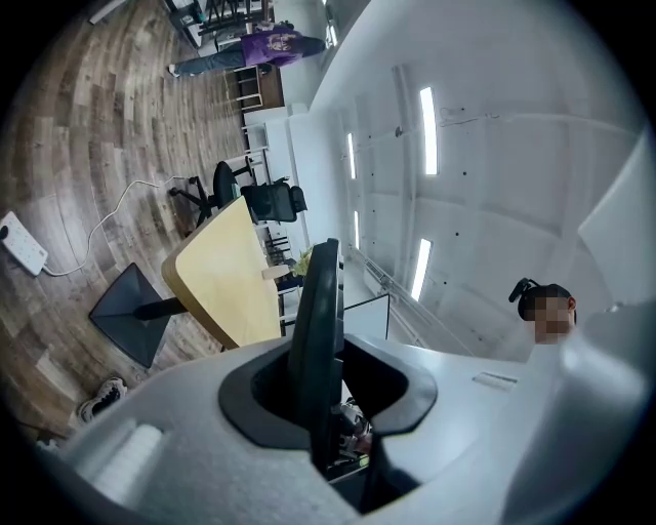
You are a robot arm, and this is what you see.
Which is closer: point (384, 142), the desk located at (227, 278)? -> The desk located at (227, 278)
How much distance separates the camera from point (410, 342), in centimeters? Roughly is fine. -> Approx. 308 cm
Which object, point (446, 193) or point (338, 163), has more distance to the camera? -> Point (338, 163)
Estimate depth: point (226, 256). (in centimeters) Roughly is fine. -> Approx. 38 cm
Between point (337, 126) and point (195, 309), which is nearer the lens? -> Point (195, 309)
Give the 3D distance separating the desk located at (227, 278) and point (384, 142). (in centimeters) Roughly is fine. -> Approx. 477 cm
